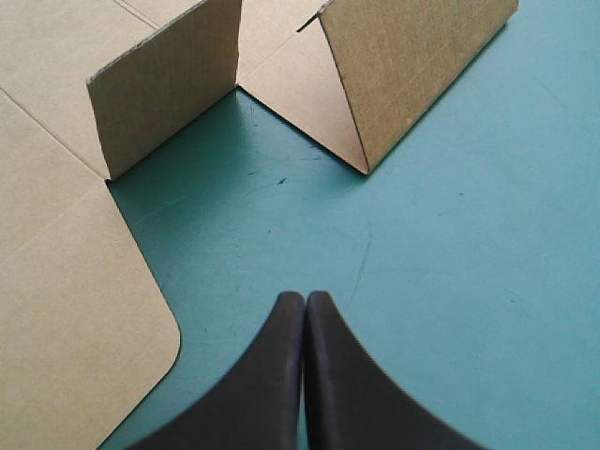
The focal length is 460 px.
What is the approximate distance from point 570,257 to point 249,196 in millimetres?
174

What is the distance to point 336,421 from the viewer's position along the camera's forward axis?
0.216 feet

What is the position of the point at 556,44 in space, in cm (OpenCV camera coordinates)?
(17.5, -10.8, 31.7)

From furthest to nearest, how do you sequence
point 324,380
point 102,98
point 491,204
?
point 491,204
point 102,98
point 324,380

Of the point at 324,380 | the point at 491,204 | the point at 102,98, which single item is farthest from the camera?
the point at 491,204

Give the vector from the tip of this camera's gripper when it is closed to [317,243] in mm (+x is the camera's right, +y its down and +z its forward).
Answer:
(8, -11, 123)

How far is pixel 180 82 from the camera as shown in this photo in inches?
9.45

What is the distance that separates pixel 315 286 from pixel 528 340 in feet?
0.347

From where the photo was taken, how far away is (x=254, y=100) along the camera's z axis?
288 mm

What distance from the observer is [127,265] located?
0.770ft

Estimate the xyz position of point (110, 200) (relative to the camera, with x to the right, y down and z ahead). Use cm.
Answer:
(-10.2, -0.2, 25.1)

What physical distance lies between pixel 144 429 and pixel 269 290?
0.265 ft

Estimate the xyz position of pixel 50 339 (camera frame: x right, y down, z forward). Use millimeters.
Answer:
(-115, 63, 217)

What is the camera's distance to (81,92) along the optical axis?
11.21 inches

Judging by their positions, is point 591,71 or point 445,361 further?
point 591,71

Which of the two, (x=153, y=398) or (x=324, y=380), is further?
(x=153, y=398)

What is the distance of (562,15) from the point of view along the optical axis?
1.082 feet

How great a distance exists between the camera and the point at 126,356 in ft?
0.704

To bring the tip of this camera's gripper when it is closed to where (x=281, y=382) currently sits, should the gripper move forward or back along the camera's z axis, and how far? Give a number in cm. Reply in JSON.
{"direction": "back", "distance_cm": 4.5}

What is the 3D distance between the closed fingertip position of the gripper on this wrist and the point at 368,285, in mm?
119

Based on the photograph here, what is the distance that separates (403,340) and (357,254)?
0.048m

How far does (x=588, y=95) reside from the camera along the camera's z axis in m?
0.297

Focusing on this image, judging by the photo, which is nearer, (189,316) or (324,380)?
(324,380)

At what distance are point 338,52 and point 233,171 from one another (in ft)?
0.293

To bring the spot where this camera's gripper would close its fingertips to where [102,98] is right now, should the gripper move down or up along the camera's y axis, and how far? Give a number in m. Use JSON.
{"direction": "up", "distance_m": 0.077}

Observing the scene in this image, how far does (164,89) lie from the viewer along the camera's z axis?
0.233 metres

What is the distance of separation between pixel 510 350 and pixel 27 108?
296mm
